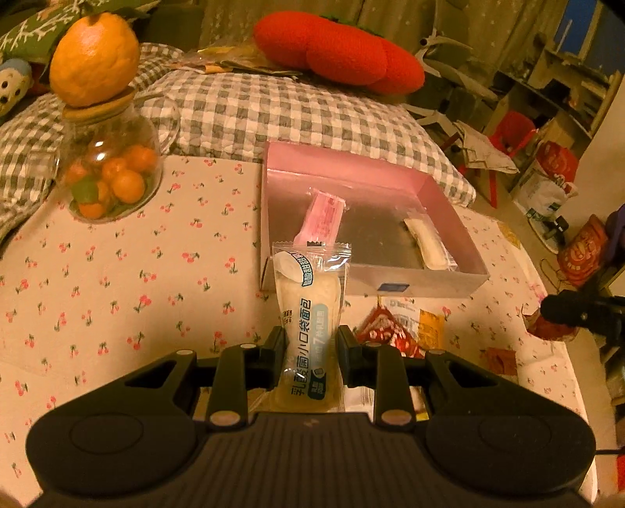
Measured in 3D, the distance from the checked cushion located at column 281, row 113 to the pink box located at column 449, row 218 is 27.6 centimetres.
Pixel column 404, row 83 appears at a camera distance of 46.1 centimetres.
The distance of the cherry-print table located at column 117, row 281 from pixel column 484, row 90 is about 196.1 centimetres.
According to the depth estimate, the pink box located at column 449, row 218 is 36.4 centimetres from the camera.
